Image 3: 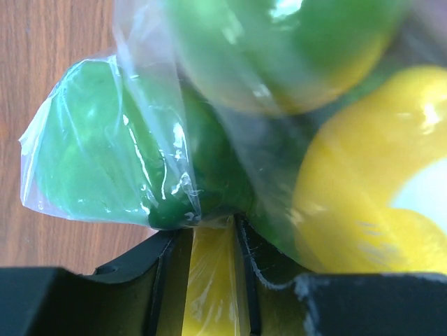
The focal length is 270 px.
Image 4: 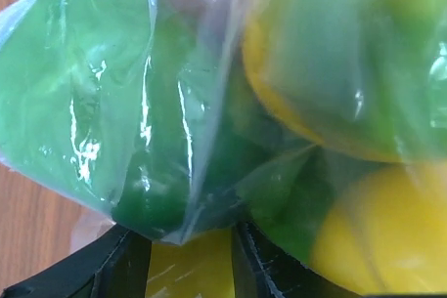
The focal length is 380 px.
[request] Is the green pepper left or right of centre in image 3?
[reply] Left
